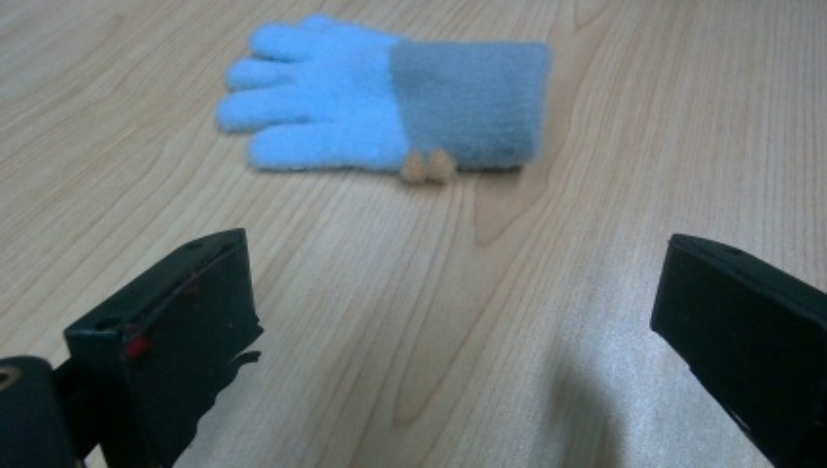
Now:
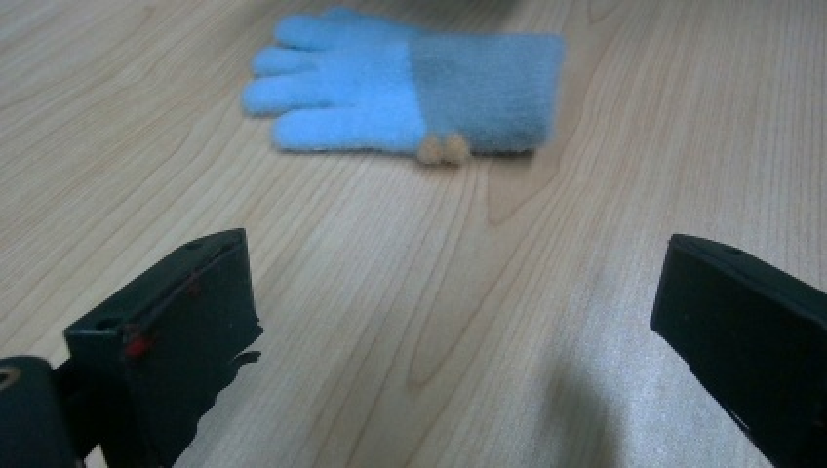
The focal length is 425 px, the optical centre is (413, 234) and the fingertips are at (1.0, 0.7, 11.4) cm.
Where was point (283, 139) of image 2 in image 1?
[260, 157]
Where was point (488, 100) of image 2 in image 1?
[473, 114]
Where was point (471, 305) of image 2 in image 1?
[459, 334]
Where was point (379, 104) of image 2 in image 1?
[359, 119]
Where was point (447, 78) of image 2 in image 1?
[430, 91]
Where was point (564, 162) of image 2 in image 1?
[553, 177]
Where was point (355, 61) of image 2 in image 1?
[335, 73]
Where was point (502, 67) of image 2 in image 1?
[487, 78]
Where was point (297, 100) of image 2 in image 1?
[274, 115]
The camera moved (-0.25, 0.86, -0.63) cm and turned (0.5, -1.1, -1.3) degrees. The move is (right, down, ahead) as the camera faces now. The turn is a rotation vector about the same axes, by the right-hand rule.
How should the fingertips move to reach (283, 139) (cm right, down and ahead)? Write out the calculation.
Match in image 1: (260, 157)
Lens distortion: small
Without the rotation = (260, 157) rotated by (-0.5, 1.1, 1.3) degrees = (271, 158)
Parallax in y = 158 - 139 = 19 px
Pixels from centre = 158 - 234 = -76 px
Depth = (focal length × move down - pixels from centre × move ahead) / parallax = (425 × 0.86 - (-76) × (-0.63)) / 19 = (365.5 - 47.88) / 19 = 317.62 / 19 = 16.7 cm
Right of the camera = (x - centre x) × depth / focal length = (283 - 413) × 16.7 / 425 = -5.1 cm
Down from the camera = (y - centre y) × depth / focal length = (139 - 234) × 16.7 / 425 = -3.7 cm
Offset = (right, down, depth) - fingertips = (-5.1, -3.7, 16.7) - (1.0, 0.7, 11.4) = (-6.1, -4.4, 5.3) cm
Between the fingers? no
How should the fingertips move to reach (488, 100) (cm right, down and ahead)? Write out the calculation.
Match in image 1: (473, 114)
Lens distortion: small
Without the rotation = (473, 114) rotated by (-0.5, 1.1, 1.3) degrees = (484, 119)
Parallax in y = 119 - 100 = 19 px
Pixels from centre = 119 - 234 = -115 px
Depth = (focal length × move down - pixels from centre × move ahead) / parallax = (425 × 0.86 - (-115) × (-0.63)) / 19 = (365.5 - 72.45) / 19 = 293.05 / 19 = 15.4 cm
Right of the camera = (x - centre x) × depth / focal length = (488 - 413) × 15.4 / 425 = 2.7 cm
Down from the camera = (y - centre y) × depth / focal length = (100 - 234) × 15.4 / 425 = -4.9 cm
Offset = (right, down, depth) - fingertips = (2.7, -4.9, 15.4) - (1.0, 0.7, 11.4) = (1.7, -5.6, 4.0) cm
Between the fingers? no
